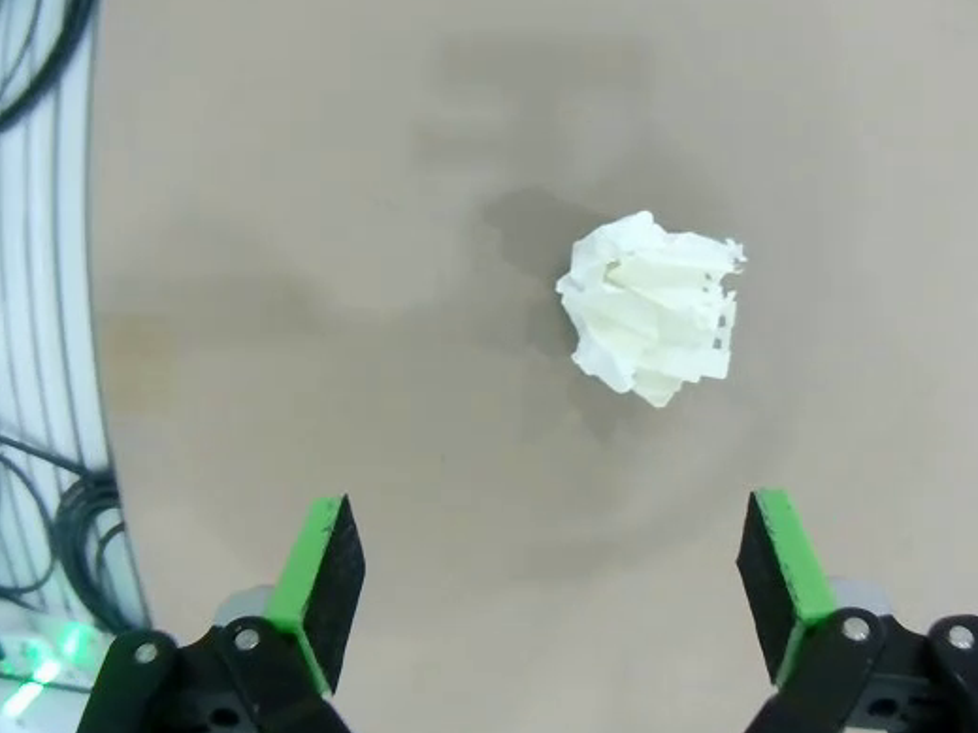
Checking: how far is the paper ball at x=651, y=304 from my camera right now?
23.8 cm

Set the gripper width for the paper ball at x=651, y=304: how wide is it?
6.6 cm

